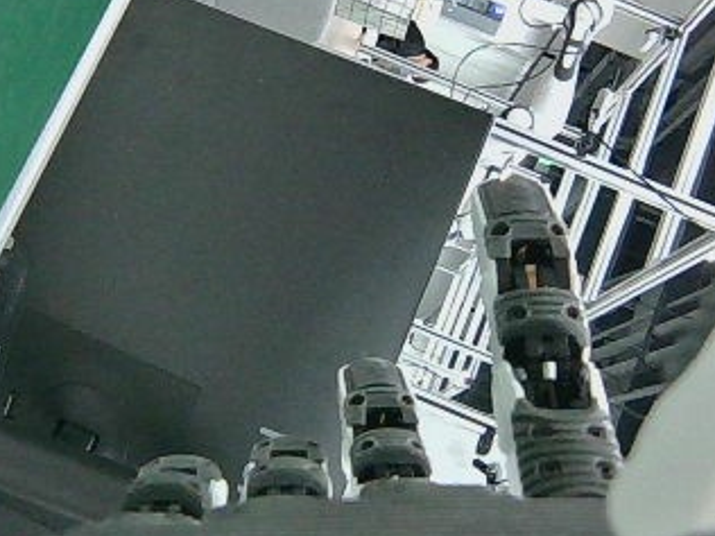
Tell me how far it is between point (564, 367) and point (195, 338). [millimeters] Approximately 449 mm.
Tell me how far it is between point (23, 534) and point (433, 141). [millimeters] Approximately 346 mm.
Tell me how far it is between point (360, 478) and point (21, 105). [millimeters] Approximately 116 mm.
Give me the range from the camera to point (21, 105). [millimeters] Somewhere near 243 mm.
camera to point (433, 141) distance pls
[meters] Looks like 0.597 m.
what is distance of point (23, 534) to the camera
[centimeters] It's 64.5 cm away.
